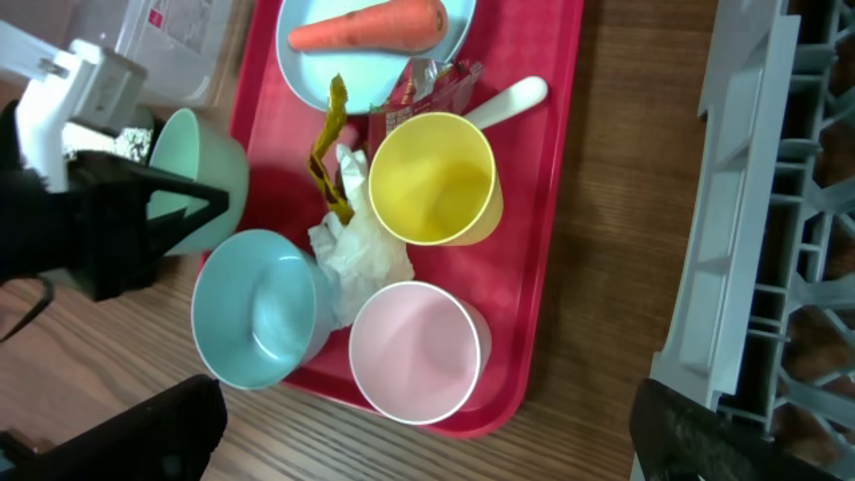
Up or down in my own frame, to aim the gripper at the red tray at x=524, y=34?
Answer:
up
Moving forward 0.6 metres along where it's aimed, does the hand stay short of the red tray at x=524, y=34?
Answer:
no
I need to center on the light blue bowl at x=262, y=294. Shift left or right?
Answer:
left
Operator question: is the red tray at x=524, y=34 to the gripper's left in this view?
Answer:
no
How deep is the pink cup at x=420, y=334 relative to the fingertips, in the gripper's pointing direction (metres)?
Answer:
~0.180 metres
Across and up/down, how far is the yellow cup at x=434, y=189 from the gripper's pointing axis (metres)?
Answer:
right: 0.007 metres, down: 0.025 metres
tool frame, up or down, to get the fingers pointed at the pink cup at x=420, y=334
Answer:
down
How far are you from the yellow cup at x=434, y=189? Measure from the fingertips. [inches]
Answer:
~9.0 inches
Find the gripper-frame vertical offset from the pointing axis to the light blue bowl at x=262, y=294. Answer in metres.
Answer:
down: 0.129 metres
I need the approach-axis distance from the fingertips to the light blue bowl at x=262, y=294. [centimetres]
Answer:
~25.0 centimetres
